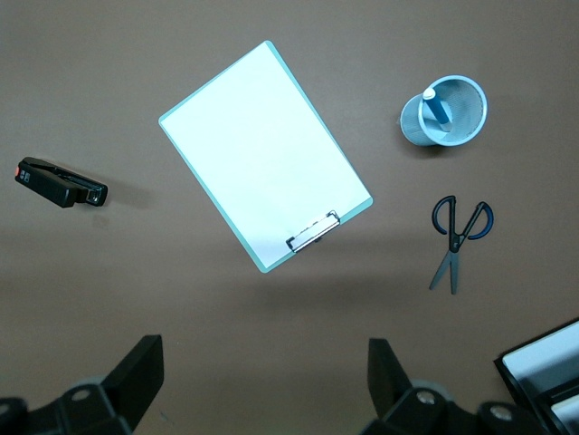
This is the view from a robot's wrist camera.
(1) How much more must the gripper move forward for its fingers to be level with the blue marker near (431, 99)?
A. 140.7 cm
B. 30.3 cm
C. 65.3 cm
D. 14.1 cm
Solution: B
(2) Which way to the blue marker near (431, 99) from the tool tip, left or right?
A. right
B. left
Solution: A
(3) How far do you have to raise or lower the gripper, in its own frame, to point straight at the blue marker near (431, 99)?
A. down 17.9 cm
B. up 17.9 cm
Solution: B
